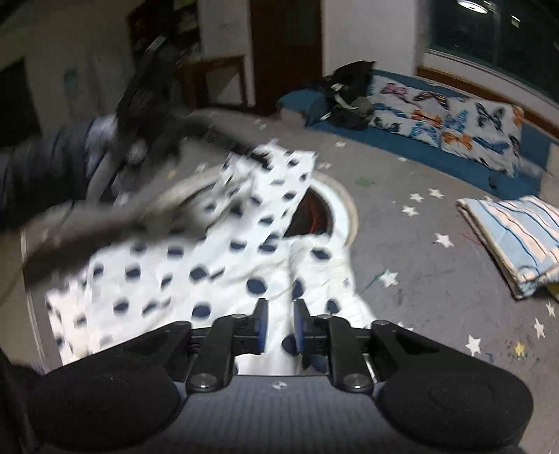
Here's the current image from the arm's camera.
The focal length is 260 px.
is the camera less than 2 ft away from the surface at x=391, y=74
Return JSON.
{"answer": false}
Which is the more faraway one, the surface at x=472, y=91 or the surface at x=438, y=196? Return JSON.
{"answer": "surface at x=472, y=91"}
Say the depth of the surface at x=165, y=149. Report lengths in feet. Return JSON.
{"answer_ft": 0.7}
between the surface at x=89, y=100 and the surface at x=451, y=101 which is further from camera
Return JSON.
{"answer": "surface at x=89, y=100"}
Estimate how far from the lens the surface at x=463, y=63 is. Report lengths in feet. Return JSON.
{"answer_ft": 4.5}
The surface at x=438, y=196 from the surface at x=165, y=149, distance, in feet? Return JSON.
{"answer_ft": 1.4}
